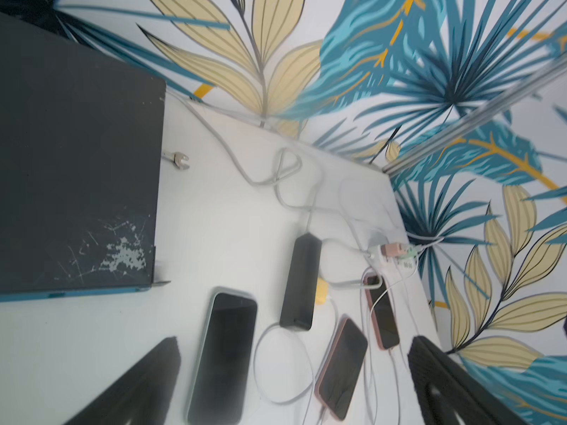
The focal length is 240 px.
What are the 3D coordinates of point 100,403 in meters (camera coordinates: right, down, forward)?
(-0.048, 0.047, 0.065)

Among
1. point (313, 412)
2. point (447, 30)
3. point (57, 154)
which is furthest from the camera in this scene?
point (447, 30)

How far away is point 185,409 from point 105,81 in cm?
39.4

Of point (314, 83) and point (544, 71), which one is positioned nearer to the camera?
point (314, 83)

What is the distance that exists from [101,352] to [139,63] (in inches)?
15.43

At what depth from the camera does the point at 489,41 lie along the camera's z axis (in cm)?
46.4

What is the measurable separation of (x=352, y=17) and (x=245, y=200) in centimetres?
34.1

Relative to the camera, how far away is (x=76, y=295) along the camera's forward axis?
271mm

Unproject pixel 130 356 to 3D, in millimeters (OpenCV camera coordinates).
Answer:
(-174, 154, 280)

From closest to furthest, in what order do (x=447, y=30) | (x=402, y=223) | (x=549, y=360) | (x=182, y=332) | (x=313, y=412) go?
(x=182, y=332), (x=313, y=412), (x=447, y=30), (x=549, y=360), (x=402, y=223)

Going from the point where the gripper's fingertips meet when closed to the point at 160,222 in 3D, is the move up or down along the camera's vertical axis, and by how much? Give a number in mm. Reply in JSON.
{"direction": "up", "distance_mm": 36}

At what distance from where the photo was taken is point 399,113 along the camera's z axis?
24.09 inches

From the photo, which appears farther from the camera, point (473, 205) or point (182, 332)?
point (473, 205)

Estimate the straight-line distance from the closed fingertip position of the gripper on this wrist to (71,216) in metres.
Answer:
0.278

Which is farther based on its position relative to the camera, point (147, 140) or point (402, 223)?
point (402, 223)

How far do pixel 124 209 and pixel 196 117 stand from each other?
230mm

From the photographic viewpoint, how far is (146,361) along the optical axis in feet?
0.264

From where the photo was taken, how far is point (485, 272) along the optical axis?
0.621 metres

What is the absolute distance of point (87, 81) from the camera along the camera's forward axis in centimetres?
30.1

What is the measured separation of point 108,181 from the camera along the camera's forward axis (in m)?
0.283

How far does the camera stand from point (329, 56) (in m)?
0.440

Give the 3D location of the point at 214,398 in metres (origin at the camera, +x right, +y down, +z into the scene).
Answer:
(-0.086, 0.219, 0.303)

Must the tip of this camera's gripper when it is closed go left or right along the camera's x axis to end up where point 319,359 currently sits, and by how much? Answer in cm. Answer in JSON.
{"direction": "right", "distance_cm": 6.0}

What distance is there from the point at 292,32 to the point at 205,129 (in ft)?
0.710

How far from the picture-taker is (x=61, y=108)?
27.8 cm

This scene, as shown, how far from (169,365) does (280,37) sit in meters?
0.448

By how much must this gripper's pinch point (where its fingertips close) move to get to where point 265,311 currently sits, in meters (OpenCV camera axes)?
(-0.033, 0.101, 0.295)
